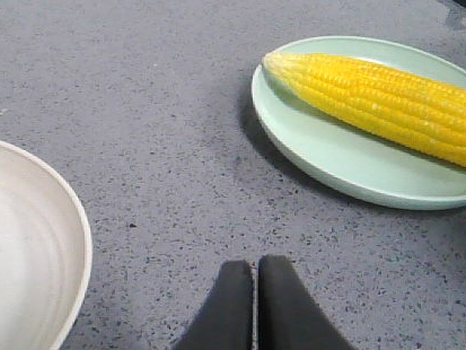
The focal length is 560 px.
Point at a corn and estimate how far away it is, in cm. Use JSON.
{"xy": [441, 120], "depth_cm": 36.4}
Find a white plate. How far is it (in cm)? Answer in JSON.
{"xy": [0, 261], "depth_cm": 26.7}
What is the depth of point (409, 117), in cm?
36.8
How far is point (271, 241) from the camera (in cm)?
30.6
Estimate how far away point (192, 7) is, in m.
0.51
